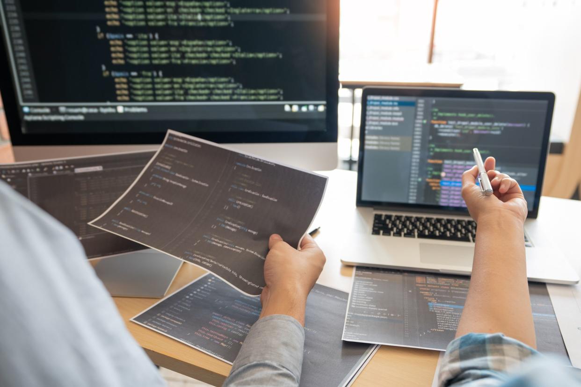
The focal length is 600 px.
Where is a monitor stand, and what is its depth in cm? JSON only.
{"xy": [138, 273], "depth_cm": 93.1}
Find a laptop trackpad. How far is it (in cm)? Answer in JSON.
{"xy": [446, 254], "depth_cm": 93.0}
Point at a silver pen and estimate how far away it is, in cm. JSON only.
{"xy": [482, 174], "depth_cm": 84.4}
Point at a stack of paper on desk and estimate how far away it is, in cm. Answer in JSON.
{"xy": [426, 310], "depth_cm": 81.9}
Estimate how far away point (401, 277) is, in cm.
89.3
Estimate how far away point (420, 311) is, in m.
0.816
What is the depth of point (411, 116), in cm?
102.5
